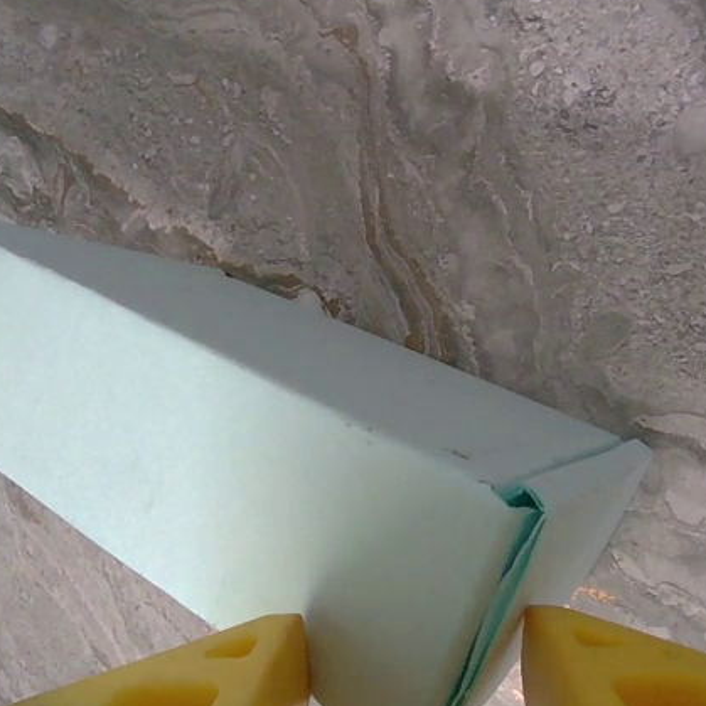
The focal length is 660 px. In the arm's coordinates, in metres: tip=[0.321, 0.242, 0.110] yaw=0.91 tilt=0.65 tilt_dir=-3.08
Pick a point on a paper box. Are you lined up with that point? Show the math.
Paper box: pixel (206, 460)
Spot straight below the gripper: (417, 642)
Gap right in the image ≈ -0.032 m
Gap up in the image ≈ 0.025 m
Image right, in the arm's axes = (cos(yaw), sin(yaw)) = (cos(0.91), sin(0.91)) = (0.614, 0.790)
Image up, in the arm's axes = (-sin(yaw), cos(yaw)) = (-0.790, 0.614)
Move = gap right × image right + gap up × image up = -0.032 × (0.614, 0.790) + 0.025 × (-0.790, 0.614) = (-0.039, -0.010) m
New position = tip + move = (0.321, 0.242) + (-0.039, -0.010) = (0.282, 0.232) m
Length of the move = √((-0.039)² + (-0.010)²) = 0.040 m
Lined up (within 0.02 m)? 0.040 ≥ 0.02, so no
